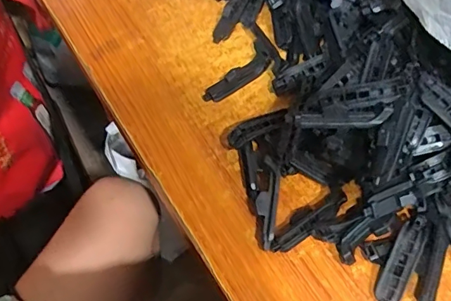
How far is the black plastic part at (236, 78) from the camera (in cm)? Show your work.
Endpoints: (203, 101), (270, 58)
Actual size ≈ 7.6 cm
Size in pixels = √((270 - 203)² + (101 - 58)²) = 80 px
Focal length ≈ 460 px
Depth = focal length · actual size / size in pixels = 460 · 7.6 / 80 = 43.7 cm
